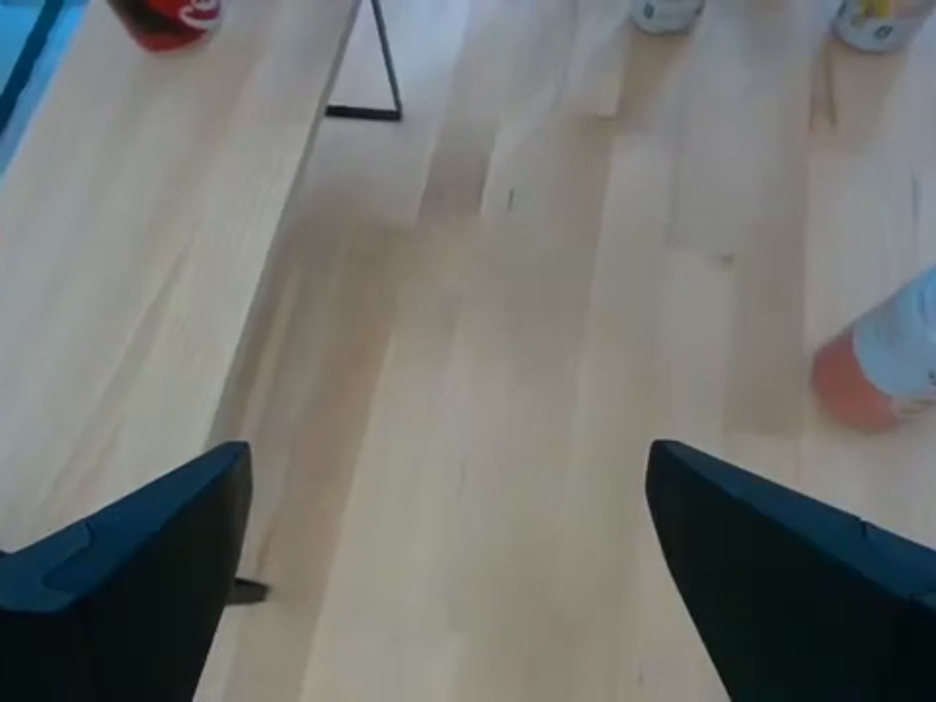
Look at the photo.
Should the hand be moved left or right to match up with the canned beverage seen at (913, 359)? Right, no doubt.
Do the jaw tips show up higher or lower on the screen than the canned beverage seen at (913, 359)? The jaw tips are lower in the 2D image.
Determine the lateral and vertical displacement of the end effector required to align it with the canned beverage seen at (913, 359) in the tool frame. It's 26.0 cm right and 5.5 cm down in the gripper's frame.
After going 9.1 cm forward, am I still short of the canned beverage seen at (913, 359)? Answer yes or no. yes
